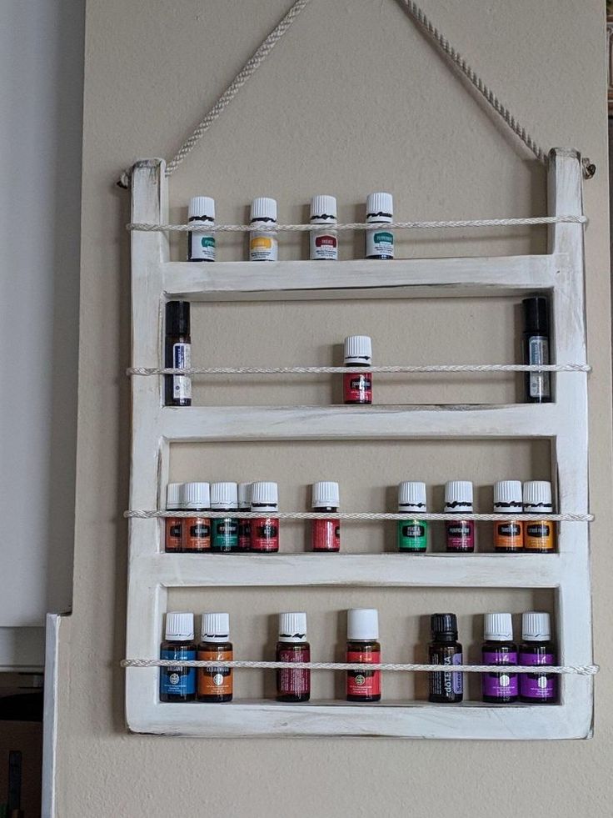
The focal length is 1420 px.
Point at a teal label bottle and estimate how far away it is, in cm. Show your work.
Location: (413, 522)
Edge pixels: (411, 482), (413, 553)
Span in pixels = √((413 - 411)² + (553 - 482)²) = 71 px
Actual span ≈ 5.7 cm
Depth = focal length · actual span / span in pixels = 1420 · 5.7 / 71 = 114.0 cm
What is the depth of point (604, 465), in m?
1.16
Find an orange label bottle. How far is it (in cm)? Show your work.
Location: (214, 653)
Edge pixels: (214, 701), (216, 613)
Span in pixels = √((216 - 214)² + (701 - 613)²) = 88 px
Actual span ≈ 7.0 cm
Depth = focal length · actual span / span in pixels = 1420 · 7.0 / 88 = 113.0 cm
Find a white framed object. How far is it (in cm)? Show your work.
Location: (359, 424)
Edge pixels: (359, 733), (363, 262)
Span in pixels = √((363 - 359)² + (733 - 262)²) = 471 px
Actual span ≈ 37.6 cm
Depth = focal length · actual span / span in pixels = 1420 · 37.6 / 471 = 113.4 cm
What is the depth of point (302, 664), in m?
1.11
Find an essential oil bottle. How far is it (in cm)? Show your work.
Location: (177, 353)
Edge pixels: (177, 301), (177, 405)
Span in pixels = 405 - 301 = 104 px
Actual span ≈ 8.5 cm
Depth = focal length · actual span / span in pixels = 1420 · 8.5 / 104 = 116.1 cm
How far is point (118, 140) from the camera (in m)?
1.21
